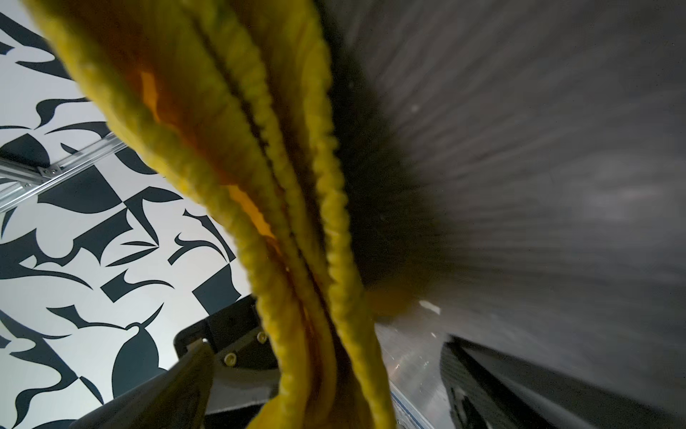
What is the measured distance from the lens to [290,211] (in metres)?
0.07

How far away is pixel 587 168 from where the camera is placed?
30 millimetres

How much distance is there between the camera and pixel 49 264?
0.67 meters

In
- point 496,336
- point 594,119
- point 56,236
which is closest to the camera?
point 594,119

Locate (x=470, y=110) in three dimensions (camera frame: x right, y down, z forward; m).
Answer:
(0.022, -0.015, 0.036)

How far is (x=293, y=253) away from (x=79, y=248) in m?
0.94

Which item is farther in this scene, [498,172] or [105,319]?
[105,319]

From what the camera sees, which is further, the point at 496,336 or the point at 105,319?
the point at 105,319

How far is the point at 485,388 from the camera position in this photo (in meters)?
0.07

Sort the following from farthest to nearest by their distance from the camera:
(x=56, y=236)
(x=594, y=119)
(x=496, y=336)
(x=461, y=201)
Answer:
(x=56, y=236), (x=496, y=336), (x=461, y=201), (x=594, y=119)

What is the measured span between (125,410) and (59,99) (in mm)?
778

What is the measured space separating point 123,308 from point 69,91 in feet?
1.81

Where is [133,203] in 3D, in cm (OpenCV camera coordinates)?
(-59.9, -3.8, 74.2)

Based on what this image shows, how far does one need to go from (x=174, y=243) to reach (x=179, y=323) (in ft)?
0.77

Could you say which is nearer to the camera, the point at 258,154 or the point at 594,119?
the point at 594,119

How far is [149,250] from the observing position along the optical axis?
0.75 metres

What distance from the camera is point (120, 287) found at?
720mm

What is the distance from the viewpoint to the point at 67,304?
26.79 inches

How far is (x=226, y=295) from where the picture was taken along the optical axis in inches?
31.64

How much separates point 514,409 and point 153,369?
96.5cm

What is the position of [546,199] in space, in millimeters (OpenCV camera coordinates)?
(32, -2, 35)

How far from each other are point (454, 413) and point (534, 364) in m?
0.04

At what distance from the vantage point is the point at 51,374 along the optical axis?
26.02 inches
